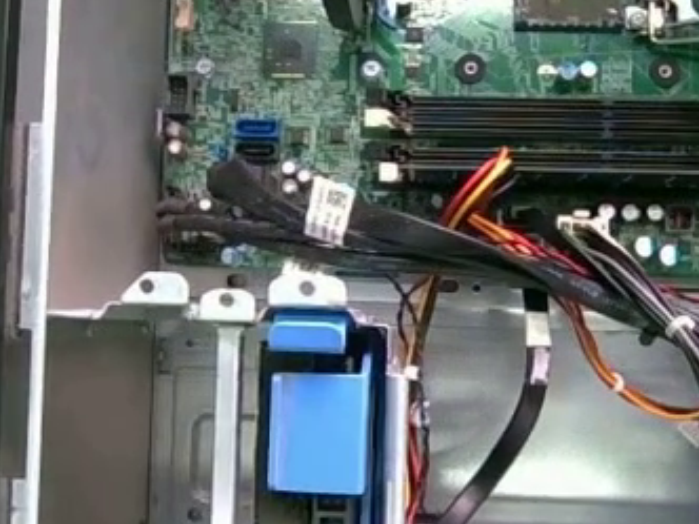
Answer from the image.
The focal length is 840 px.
(1) Pixel (611,478) farther than pixel (100,53) by? Answer in a sentence.
Solution: Behind pixel (100,53), at a greater camera distance, sits pixel (611,478), by 2.2 in.
(2) Determine whether pixel (253,447) is located at a distance greater than 4.2 in from the camera.
Solution: yes
(3) How far away from the viewer does pixel (622,224) sit? Answer in a sentence.
Solution: From the viewpoint of this photo, pixel (622,224) is 12.4 in away.
